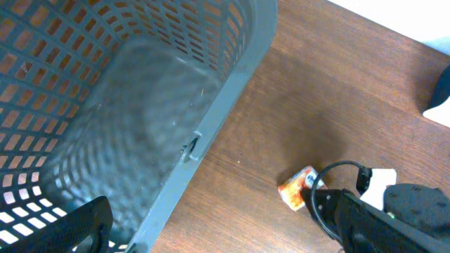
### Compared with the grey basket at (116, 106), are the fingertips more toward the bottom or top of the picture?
bottom

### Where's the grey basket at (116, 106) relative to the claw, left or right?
left

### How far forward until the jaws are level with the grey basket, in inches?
approximately 13.6 inches

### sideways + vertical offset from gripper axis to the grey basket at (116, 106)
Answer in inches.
8.5 inches to the left / 3.4 inches down

